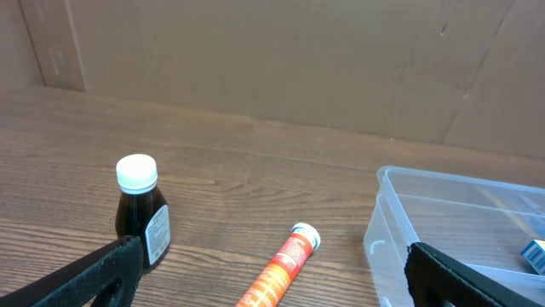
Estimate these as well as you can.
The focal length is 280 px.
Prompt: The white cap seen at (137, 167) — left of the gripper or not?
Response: yes

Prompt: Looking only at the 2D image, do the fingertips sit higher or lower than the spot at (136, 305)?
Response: higher

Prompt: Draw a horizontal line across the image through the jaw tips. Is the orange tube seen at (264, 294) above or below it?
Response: below

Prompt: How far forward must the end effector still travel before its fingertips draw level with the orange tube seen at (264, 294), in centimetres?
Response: 8 centimetres

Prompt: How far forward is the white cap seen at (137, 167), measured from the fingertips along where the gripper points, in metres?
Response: 0.12 metres

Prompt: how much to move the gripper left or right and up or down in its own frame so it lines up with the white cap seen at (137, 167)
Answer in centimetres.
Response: 11 centimetres left, 3 centimetres down

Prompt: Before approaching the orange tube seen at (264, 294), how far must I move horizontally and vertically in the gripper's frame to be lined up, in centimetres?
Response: 1 centimetre to the left / 13 centimetres down

